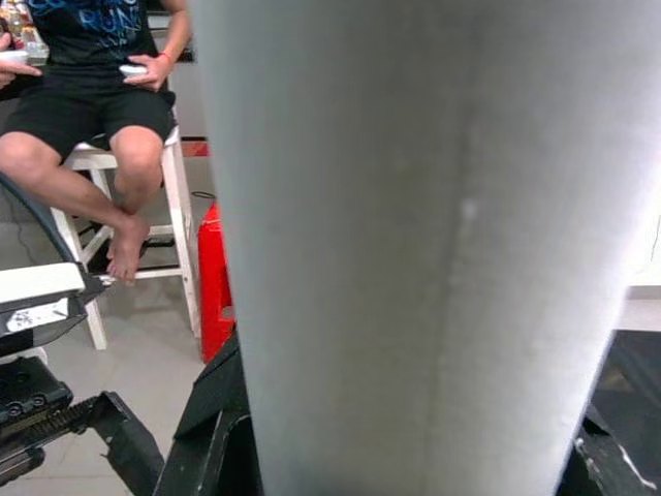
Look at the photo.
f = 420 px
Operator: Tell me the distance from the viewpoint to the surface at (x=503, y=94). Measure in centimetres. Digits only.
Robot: 4.0
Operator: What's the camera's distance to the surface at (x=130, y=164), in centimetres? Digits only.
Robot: 116.0
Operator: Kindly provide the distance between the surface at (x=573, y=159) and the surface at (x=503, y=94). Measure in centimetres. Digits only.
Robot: 1.0
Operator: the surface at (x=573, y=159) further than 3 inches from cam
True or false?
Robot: false
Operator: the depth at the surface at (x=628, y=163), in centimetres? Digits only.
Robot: 4.3
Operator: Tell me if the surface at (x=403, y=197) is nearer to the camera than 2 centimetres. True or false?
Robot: false
